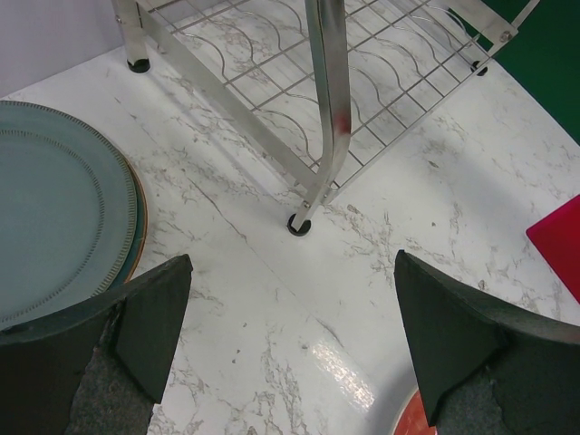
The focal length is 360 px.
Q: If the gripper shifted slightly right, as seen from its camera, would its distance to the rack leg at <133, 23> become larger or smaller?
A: larger
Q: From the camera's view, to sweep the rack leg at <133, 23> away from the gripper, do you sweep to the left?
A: yes
